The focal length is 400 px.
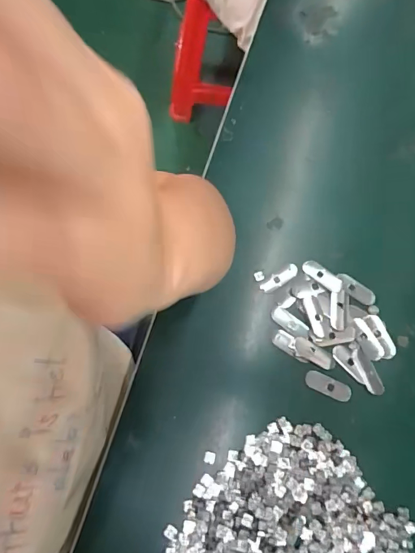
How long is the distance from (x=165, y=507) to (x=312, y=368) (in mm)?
205

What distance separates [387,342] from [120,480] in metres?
0.317

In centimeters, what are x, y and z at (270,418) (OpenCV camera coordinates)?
(6.6, 14.8, 41.5)

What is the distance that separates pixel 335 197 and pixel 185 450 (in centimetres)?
35.5

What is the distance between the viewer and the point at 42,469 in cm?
31.4

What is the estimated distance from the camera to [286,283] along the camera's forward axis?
460 mm

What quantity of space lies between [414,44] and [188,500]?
666mm

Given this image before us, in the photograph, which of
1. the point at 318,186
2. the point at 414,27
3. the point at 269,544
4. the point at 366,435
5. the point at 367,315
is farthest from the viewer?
the point at 414,27

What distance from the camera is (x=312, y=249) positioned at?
0.488m

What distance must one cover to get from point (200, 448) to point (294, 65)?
50.1cm

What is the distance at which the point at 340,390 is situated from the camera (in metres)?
0.428

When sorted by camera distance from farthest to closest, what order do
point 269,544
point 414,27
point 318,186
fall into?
point 414,27
point 318,186
point 269,544

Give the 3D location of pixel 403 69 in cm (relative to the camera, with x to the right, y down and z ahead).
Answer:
(27.8, -29.4, 56.2)

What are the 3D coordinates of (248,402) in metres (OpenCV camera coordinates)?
(0.044, 0.134, 0.422)

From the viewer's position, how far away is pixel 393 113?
21.39 inches

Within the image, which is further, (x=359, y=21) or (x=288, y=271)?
(x=359, y=21)

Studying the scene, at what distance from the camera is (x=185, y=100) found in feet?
4.064

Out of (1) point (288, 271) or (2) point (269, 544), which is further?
(1) point (288, 271)

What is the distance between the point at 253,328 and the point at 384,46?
1.475 feet

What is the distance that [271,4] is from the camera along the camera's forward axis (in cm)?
58.7

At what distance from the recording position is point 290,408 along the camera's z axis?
42.0 centimetres

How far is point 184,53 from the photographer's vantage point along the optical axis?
1.306m

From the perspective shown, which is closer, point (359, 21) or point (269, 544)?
point (269, 544)
